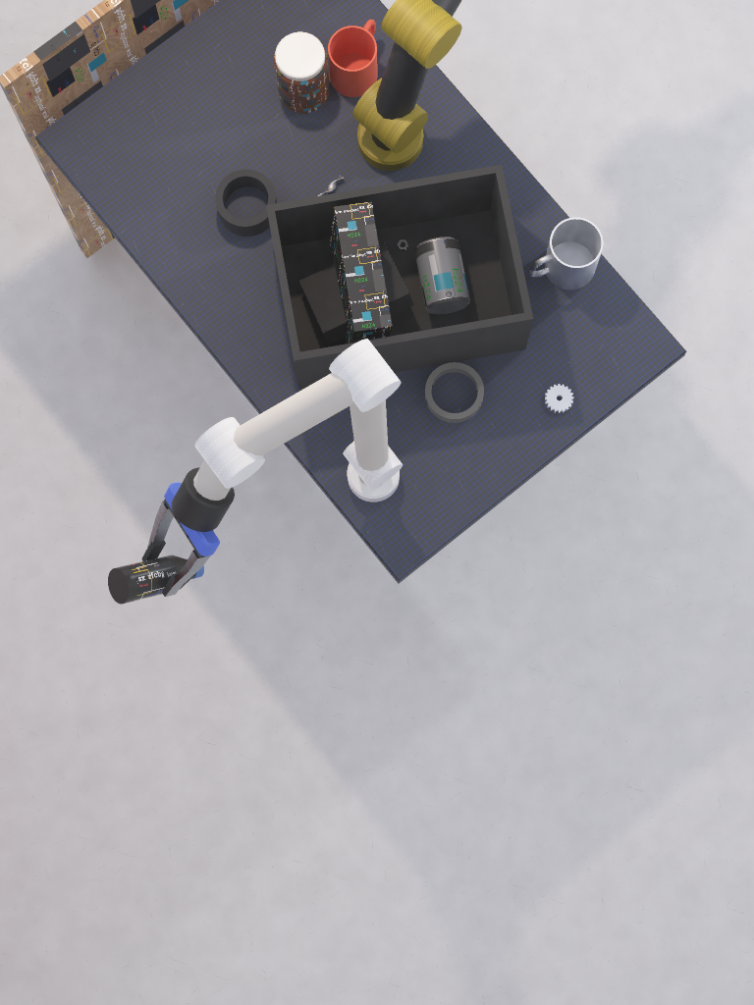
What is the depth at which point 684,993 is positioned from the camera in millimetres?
3449

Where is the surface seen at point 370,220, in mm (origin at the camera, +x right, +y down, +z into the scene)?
(-10, -442, 2921)

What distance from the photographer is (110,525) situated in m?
3.64

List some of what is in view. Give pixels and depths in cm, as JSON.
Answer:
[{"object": "mug", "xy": [353, 59], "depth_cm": 317.7}, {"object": "bottle", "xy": [144, 578], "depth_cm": 260.2}]

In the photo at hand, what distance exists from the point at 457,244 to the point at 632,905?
129.8cm

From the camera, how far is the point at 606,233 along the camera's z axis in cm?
375.1

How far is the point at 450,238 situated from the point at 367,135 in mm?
239

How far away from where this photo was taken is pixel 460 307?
3.06m

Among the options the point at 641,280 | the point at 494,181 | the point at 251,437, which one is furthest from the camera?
the point at 641,280

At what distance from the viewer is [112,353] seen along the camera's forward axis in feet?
12.16

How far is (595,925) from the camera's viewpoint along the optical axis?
11.403 feet

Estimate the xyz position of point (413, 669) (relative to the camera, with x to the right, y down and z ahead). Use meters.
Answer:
(0.071, 0.321, 3.575)

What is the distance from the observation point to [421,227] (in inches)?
122.69

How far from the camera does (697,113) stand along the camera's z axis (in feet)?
12.47

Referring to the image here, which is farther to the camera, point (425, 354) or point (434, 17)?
point (425, 354)

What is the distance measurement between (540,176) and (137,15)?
1034mm

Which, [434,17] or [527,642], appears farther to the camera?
[527,642]

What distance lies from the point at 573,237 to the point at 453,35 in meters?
0.42
